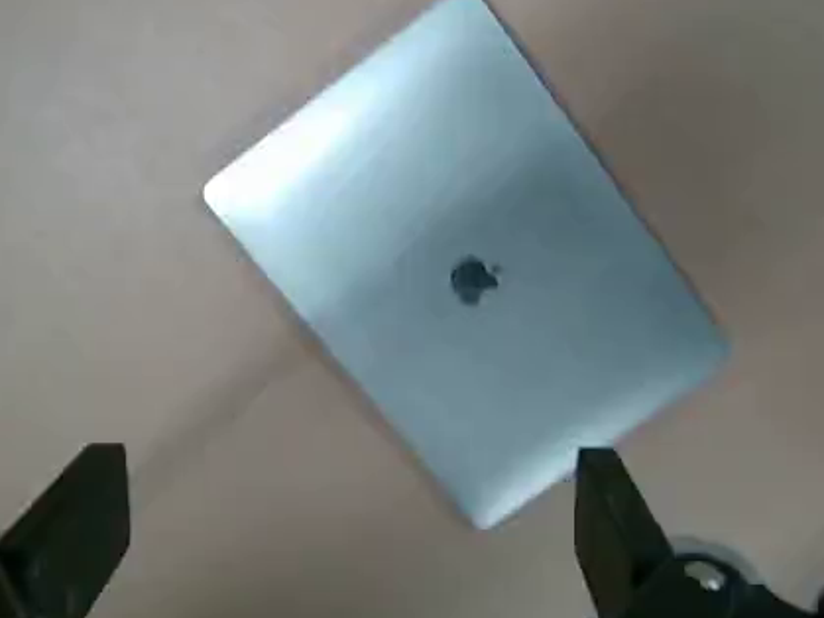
Input: Teleop check — nudging the hand 24 cm forward, would it still be short of the laptop seen at (467, 260)? Return a boolean.
Output: true
Input: Operator question: is the laptop seen at (467, 260) on the right of the gripper? Return a boolean.
Output: true
